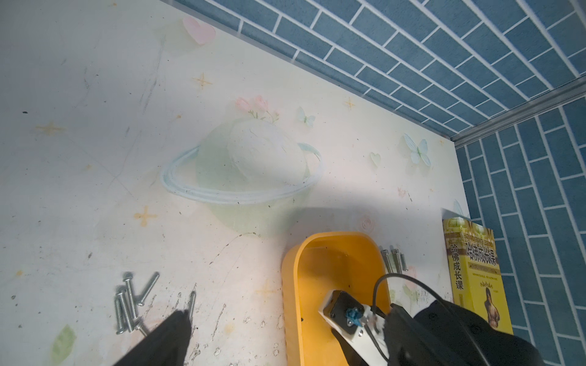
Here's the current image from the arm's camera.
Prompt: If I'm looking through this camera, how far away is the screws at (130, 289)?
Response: 23.2 centimeters

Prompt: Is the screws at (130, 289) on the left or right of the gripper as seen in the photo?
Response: Left

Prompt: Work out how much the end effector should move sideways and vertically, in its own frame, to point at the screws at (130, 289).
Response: 17.7 centimeters left; 10.5 centimeters down

